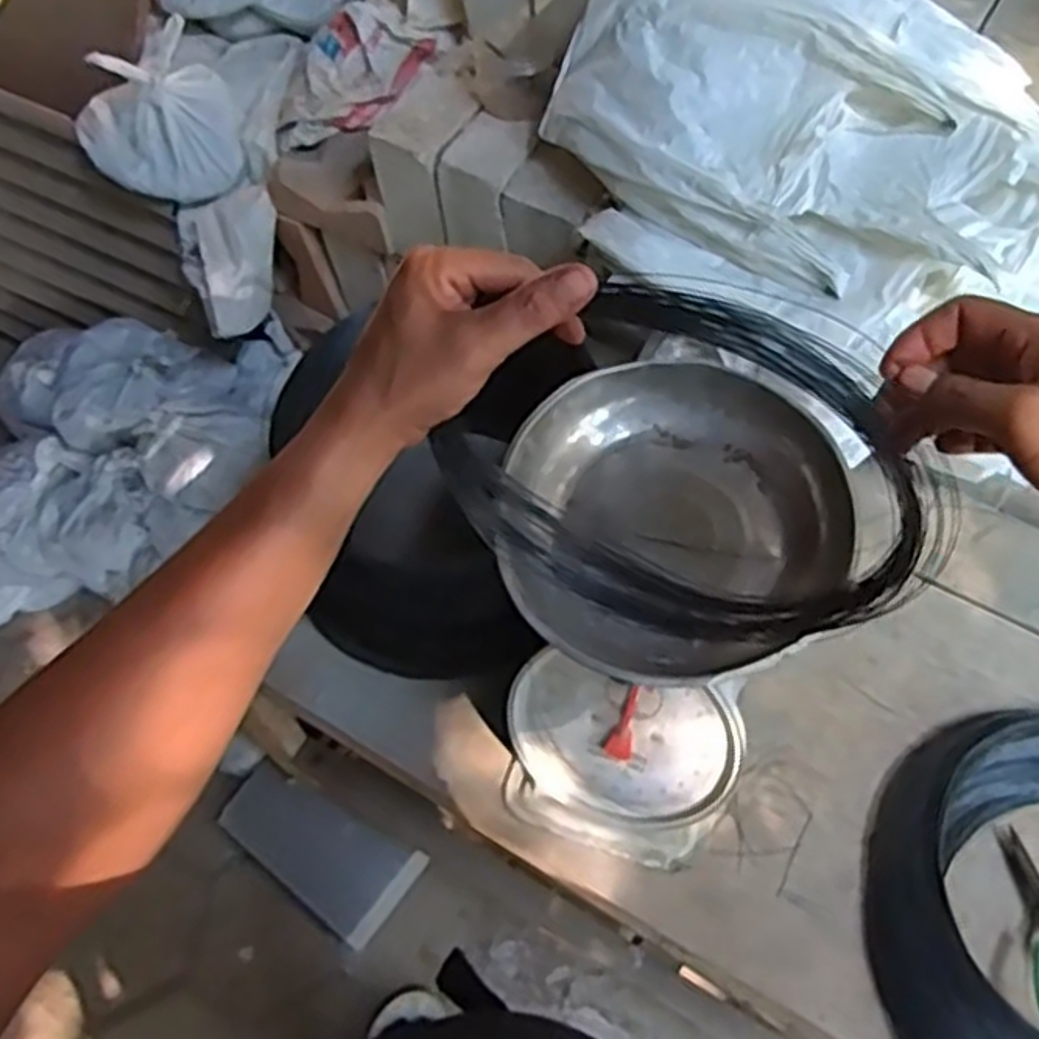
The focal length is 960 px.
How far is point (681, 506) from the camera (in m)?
0.639
